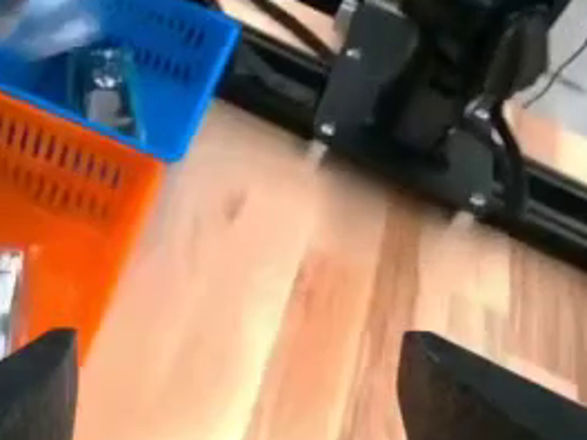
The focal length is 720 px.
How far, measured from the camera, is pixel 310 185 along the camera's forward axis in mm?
474

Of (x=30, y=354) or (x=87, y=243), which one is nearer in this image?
(x=30, y=354)

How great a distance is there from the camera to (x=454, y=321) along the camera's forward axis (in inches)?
17.37

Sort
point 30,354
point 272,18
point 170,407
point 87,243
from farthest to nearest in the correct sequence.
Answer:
point 272,18 > point 87,243 > point 170,407 > point 30,354

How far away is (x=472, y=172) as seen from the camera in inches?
19.94

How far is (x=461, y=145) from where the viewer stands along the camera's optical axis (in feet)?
1.719

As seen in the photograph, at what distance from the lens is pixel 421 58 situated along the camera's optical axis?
46.9 cm

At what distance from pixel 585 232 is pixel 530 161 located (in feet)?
0.208

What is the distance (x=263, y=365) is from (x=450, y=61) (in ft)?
0.706

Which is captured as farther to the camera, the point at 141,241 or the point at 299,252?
the point at 299,252

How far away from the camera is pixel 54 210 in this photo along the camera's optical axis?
14.21 inches

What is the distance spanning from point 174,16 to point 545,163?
0.320 m

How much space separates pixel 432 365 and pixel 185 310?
27.9cm

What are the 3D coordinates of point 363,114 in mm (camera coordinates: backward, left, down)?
(-506, -45, -71)

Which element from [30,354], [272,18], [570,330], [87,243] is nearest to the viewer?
[30,354]

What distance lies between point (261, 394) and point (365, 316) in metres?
0.090

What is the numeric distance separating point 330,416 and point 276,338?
0.047 metres

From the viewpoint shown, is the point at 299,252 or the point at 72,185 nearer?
the point at 72,185

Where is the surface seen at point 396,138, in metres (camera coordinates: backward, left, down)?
(-0.494, -0.065, -0.053)

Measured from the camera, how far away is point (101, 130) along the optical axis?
1.114ft

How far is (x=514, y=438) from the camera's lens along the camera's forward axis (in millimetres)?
80

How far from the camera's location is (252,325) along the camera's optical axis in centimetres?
37.6

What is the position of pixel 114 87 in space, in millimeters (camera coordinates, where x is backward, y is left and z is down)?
(-440, 112, -82)
